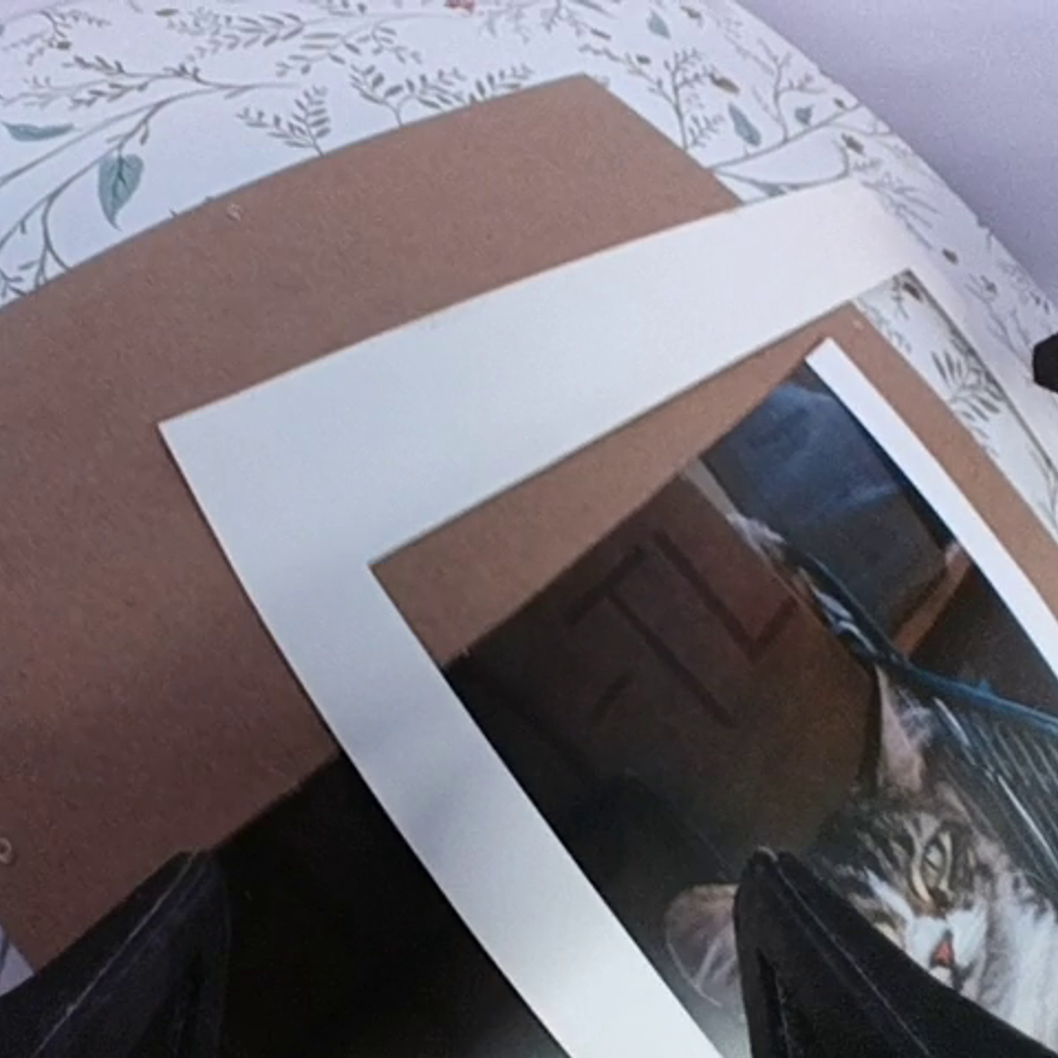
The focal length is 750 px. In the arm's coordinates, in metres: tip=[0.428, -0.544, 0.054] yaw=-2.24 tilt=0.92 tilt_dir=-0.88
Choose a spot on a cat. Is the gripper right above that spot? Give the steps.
Cat: at (907, 849)
Spot straight below the gripper: (425, 886)
Error right in the image ≈ 0.124 m
Error up in the image ≈ -0.002 m
Image right, in the arm's axes = (cos(yaw), sin(yaw)) = (cos(-2.24), sin(-2.24)) = (-0.620, -0.784)
Image up, in the arm's axes = (-sin(yaw), cos(yaw)) = (0.784, -0.620)
Move = error right * image right + error up * image up = 0.124 * (-0.620, -0.784) + (-0.002) * (0.784, -0.620) = (-0.078, -0.096) m
Goal = tip + move = (0.428, -0.544) + (-0.078, -0.096) = (0.350, -0.640) m
Length of the move = sqrt((-0.078)^2 + (-0.096)^2) = 0.124 m
Lined up (within 0.02 m)? 0.124 >= 0.02, so no
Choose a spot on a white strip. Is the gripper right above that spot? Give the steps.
White strip: at (832, 364)
Spot straight below the gripper: (425, 886)
Error right in the image ≈ 0.129 m
Error up in the image ≈ 0.148 m
Image right, in the arm's axes = (cos(yaw), sin(yaw)) = (cos(-2.24), sin(-2.24)) = (-0.620, -0.784)
Image up, in the arm's axes = (-sin(yaw), cos(yaw)) = (0.784, -0.620)
Move = error right * image right + error up * image up = 0.129 * (-0.620, -0.784) + 0.148 * (0.784, -0.620) = (0.036, -0.193) m
Goal = tip + move = (0.428, -0.544) + (0.036, -0.193) = (0.464, -0.737) m
Length of the move = sqrt(0.036^2 + (-0.193)^2) = 0.196 m
Lined up (within 0.02 m)? 0.196 >= 0.02, so no
